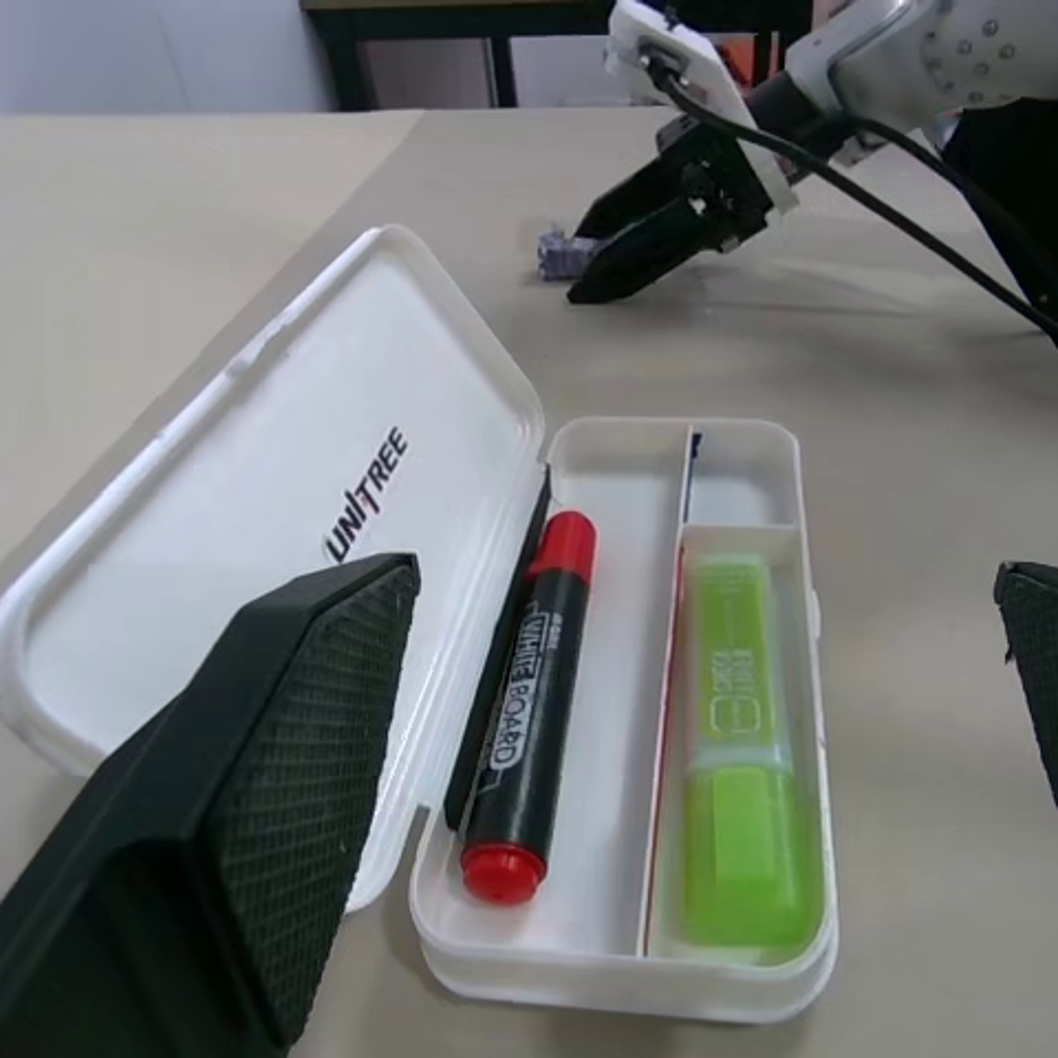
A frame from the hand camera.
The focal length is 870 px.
**Question:** So how far away from us is the green highlighter at pixel column 748, row 898 in this picture? Round it.
**Answer:** 17 cm

**Question:** I want the one farther from the camera, the lid at pixel column 375, row 424 or the red marker at pixel column 508, row 836.
**Answer:** the lid

